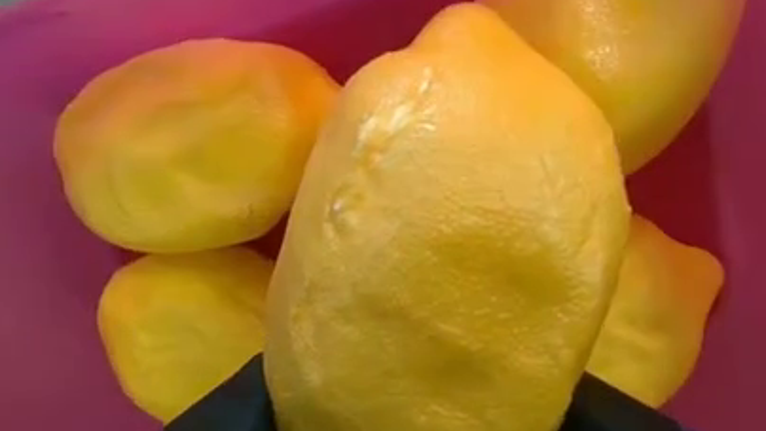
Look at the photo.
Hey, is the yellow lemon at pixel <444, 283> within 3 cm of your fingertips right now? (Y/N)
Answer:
N.
